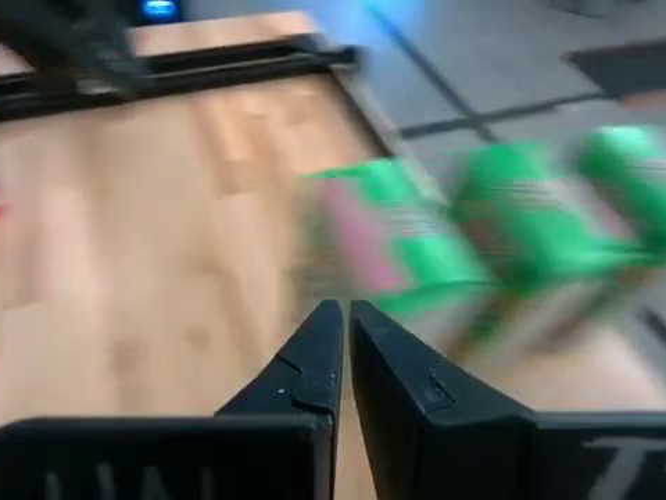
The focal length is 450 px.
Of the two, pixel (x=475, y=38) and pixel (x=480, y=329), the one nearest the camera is pixel (x=480, y=329).
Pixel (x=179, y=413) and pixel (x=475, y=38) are 262 centimetres apart.
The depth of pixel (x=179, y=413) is 38 centimetres.
